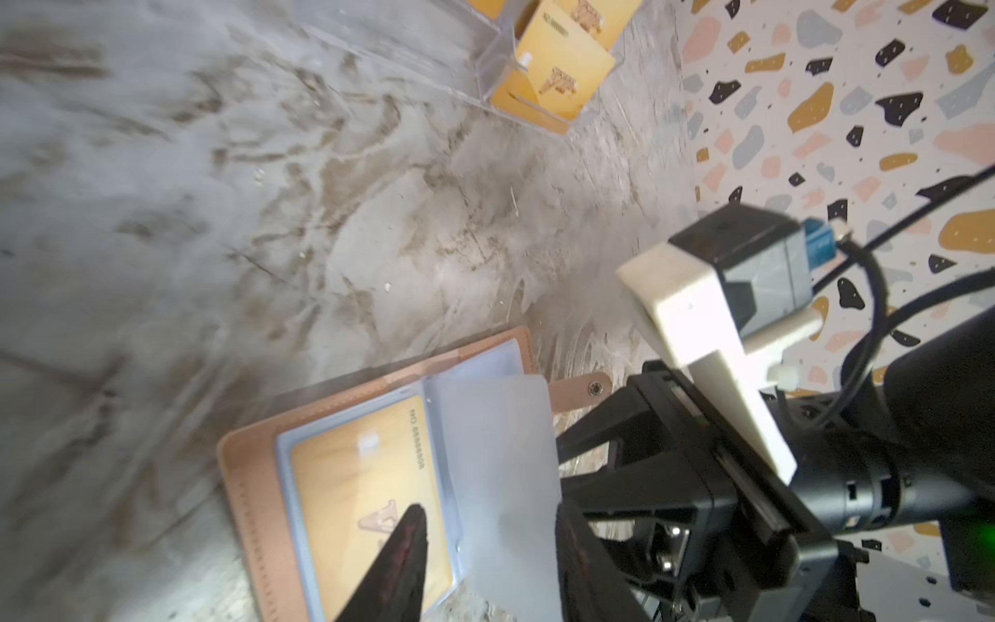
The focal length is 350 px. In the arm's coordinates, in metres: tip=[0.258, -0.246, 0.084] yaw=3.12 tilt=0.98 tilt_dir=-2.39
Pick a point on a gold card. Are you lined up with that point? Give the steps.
Gold card: pixel (364, 467)
Where the gripper would land, going straight down: (372, 477)
Gap right in the picture ≈ -0.004 m
Gap up in the picture ≈ 0.005 m
Picture right, in the arm's axes = (cos(yaw), sin(yaw)) = (cos(3.12), sin(3.12)) = (-1.000, 0.022)
Picture up, in the arm's axes = (-sin(yaw), cos(yaw)) = (-0.022, -1.000)
Move = gap right × picture right + gap up × picture up = -0.004 × (-1.000, 0.022) + 0.005 × (-0.022, -1.000) = (0.004, -0.005) m
Target = tip + move = (0.258, -0.246) + (0.004, -0.005) = (0.262, -0.251) m
Distance to move = √(0.004² + (-0.005)²) = 0.006 m
Lined up (within 0.02 m)? 0.006 < 0.02, so yes
